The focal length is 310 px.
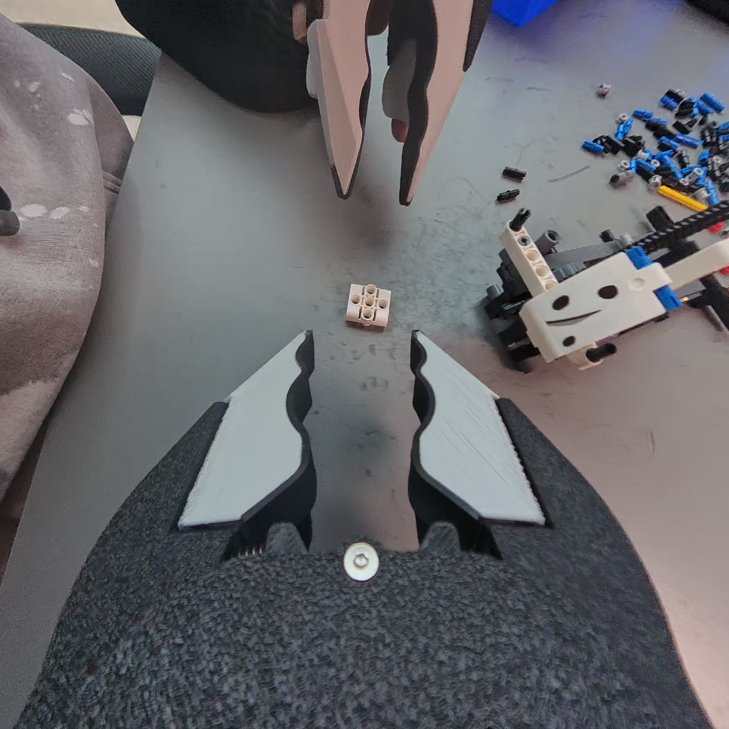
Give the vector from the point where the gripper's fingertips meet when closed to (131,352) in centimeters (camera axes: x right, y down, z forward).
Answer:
(-12.1, 0.8, 0.6)

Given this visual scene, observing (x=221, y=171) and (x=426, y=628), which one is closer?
(x=426, y=628)

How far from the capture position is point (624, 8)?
0.329 meters

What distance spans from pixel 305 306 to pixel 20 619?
0.589 feet

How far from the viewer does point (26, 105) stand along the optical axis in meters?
0.151

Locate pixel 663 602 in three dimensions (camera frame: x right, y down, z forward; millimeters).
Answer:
(151, 120, 154)

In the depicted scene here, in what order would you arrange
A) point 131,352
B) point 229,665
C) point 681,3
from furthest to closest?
point 681,3 > point 131,352 > point 229,665

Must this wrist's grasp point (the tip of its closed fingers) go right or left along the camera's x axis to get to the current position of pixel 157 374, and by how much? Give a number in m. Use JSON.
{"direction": "left", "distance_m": 0.106}

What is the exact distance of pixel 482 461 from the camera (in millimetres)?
74

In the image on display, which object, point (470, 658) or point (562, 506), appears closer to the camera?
point (470, 658)

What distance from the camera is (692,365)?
200mm

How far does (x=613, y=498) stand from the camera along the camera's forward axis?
168 millimetres

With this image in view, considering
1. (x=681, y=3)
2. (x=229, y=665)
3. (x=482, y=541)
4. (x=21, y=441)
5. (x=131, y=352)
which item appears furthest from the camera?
(x=681, y=3)

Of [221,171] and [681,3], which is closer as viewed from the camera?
[221,171]

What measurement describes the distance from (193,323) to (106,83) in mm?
301

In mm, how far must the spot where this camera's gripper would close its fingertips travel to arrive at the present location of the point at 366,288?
41

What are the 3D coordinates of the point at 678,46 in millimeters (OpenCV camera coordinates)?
(328, -333, 319)

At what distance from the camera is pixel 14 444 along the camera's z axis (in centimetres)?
12.3

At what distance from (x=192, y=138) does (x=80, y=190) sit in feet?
0.297

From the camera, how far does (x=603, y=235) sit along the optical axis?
0.601 ft

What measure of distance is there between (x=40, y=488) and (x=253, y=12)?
1.075 ft

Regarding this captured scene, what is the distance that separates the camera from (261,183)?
20.2cm

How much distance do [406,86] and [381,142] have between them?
5.7cm

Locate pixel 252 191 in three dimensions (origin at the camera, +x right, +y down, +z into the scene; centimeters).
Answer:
(-7.3, -11.2, 19.9)

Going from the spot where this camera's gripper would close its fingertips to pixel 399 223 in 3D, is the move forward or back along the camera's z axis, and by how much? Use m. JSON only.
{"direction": "forward", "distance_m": 0.054}

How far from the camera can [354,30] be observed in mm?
129

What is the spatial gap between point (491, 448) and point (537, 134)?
0.961 ft
